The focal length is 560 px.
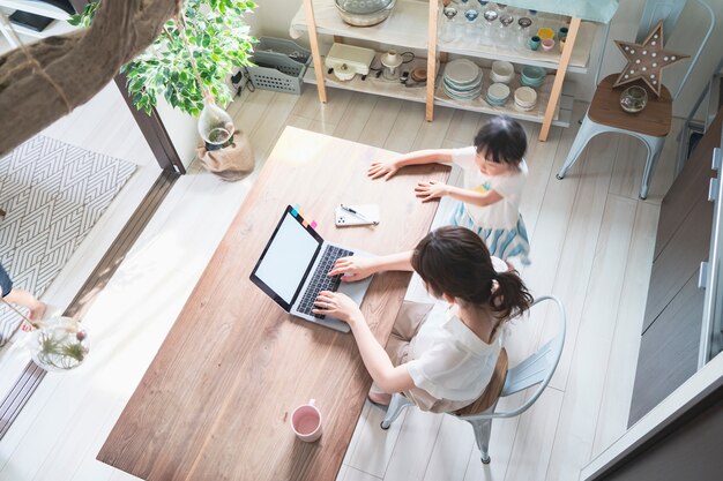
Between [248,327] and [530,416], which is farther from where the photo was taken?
[530,416]

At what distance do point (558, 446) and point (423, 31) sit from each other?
2.04 meters

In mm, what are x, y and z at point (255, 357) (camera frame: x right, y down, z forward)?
(-318, 351, 1690)

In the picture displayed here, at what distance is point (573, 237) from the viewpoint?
2.78m

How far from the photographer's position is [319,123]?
3312 mm

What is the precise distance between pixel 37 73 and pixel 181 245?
204cm

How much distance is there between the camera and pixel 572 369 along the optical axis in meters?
2.42

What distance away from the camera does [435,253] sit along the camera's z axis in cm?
150

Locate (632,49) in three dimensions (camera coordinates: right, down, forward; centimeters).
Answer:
(119, -84, 247)

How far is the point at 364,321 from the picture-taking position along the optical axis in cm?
171

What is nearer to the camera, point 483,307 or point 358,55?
point 483,307

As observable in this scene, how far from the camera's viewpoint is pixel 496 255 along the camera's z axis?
2.33 metres

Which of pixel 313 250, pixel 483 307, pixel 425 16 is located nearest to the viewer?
pixel 483 307

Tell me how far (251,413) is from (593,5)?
2.10 metres

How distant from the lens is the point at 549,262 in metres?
2.71

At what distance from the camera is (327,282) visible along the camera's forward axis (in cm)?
182

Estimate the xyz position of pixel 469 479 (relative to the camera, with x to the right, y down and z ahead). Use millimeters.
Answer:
(422, 934, 2191)

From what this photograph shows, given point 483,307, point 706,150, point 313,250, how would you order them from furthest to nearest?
point 706,150
point 313,250
point 483,307

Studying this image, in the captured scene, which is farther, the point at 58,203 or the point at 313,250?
the point at 58,203

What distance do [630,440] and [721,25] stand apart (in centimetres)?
203

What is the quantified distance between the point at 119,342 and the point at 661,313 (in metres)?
2.36

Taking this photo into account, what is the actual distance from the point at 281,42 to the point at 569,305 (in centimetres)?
227

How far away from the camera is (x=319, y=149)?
7.00ft
